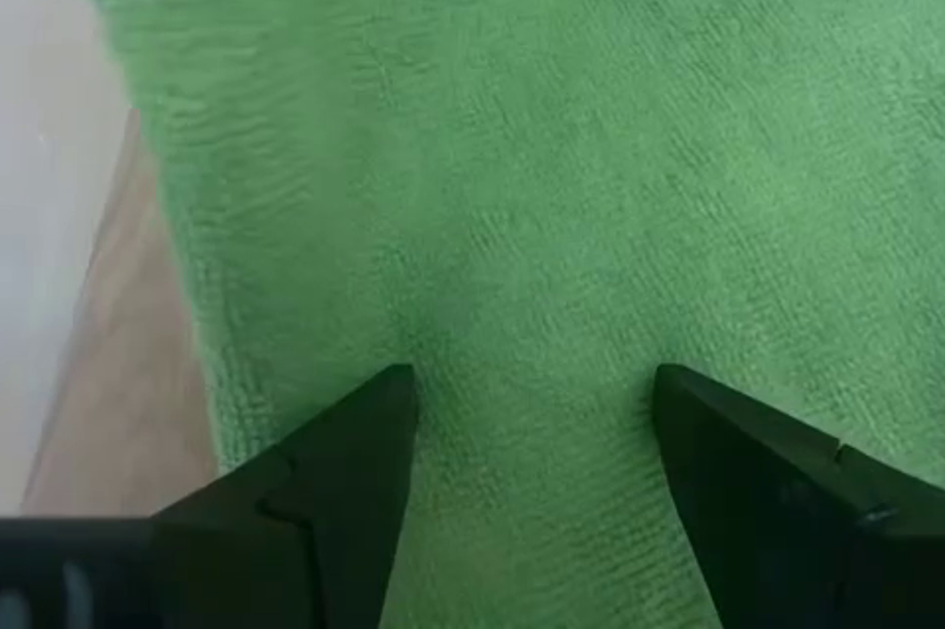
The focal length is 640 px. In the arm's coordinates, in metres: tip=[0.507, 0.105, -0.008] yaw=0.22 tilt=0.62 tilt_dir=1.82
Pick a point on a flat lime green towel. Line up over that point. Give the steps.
Flat lime green towel: at (632, 154)
Going straight down, the gripper lands at: (536, 384)
Error right in the image ≈ 0.017 m
Error up in the image ≈ 0.041 m
Image right, in the arm's axes = (cos(yaw), sin(yaw)) = (cos(0.22), sin(0.22)) = (0.976, 0.218)
Image up, in the arm's axes = (-sin(yaw), cos(yaw)) = (-0.218, 0.976)
Move = error right × image right + error up × image up = 0.017 × (0.976, 0.218) + 0.041 × (-0.218, 0.976) = (0.008, 0.044) m
New position = tip + move = (0.507, 0.105) + (0.008, 0.044) = (0.515, 0.149) m
Distance to move = √(0.008² + 0.044²) = 0.045 m
Lined up already (within 0.02 m)? 0.045 ≥ 0.02, so no
